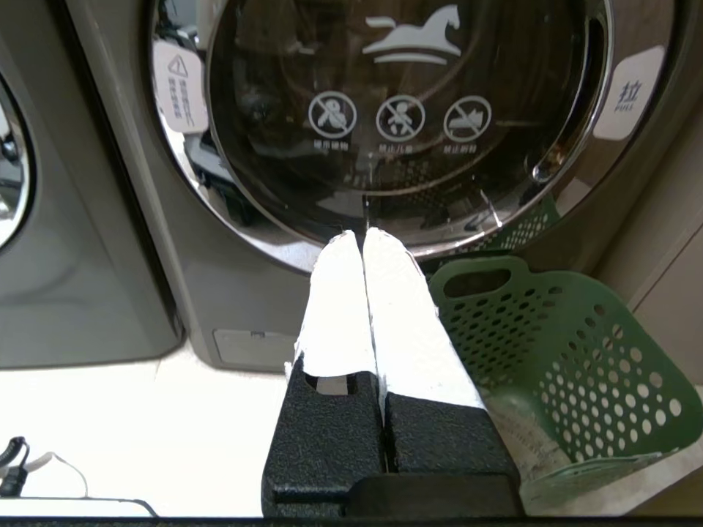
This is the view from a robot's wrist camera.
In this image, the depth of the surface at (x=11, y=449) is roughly 74 cm.
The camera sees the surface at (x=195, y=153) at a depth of 55 cm.
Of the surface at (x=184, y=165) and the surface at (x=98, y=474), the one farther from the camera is the surface at (x=98, y=474).
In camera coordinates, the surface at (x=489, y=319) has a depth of 77 cm.
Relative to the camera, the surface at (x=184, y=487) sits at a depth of 78 cm.
